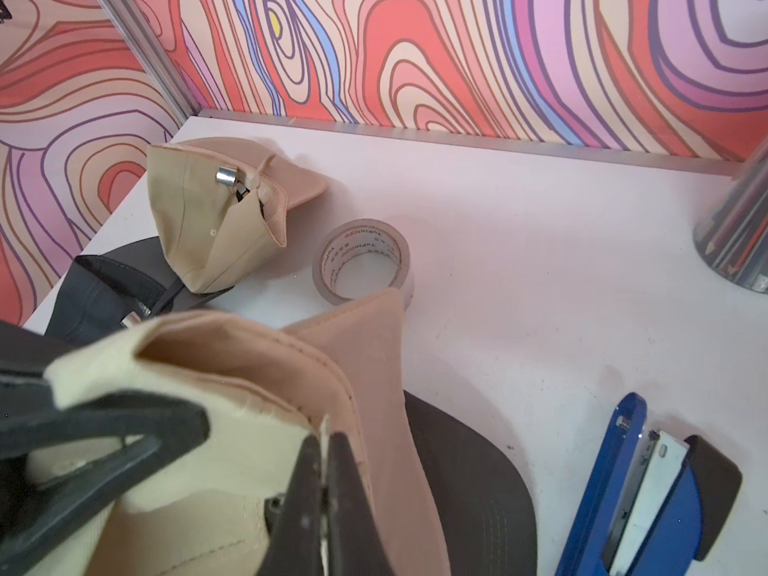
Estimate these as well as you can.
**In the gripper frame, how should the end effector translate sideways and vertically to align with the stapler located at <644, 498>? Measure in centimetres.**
right 19.9cm, down 15.3cm

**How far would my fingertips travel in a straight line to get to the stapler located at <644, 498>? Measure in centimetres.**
26.5cm

